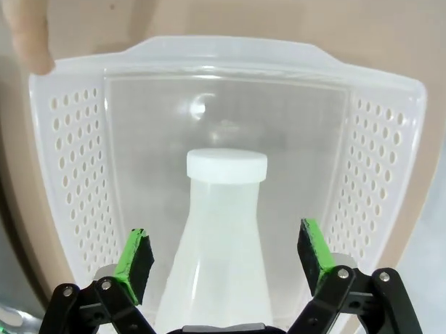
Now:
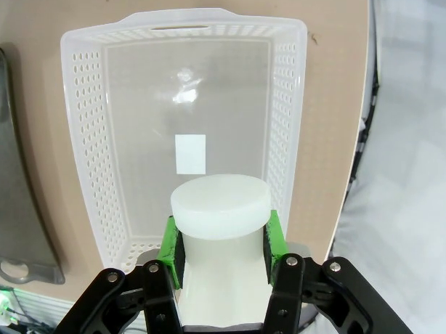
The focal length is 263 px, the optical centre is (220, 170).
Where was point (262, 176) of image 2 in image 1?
hidden
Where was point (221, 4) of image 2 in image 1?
[285, 28]
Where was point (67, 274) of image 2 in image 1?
hidden
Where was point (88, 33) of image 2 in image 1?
[72, 68]
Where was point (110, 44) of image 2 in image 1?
[115, 76]
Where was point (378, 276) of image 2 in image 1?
hidden
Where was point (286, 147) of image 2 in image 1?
[361, 249]
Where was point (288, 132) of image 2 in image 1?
[369, 234]
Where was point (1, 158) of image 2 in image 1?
out of view
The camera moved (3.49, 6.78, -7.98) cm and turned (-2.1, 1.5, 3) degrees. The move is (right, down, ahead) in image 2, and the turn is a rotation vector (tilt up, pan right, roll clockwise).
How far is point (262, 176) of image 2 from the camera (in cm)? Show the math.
In image 1: hidden, so can't triangulate
Depth by eye ≈ 32.6 cm
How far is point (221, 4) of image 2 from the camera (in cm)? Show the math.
In image 1: (285, 28)
Lens distortion: too large to triangulate
Depth by eye ≈ 24.3 cm
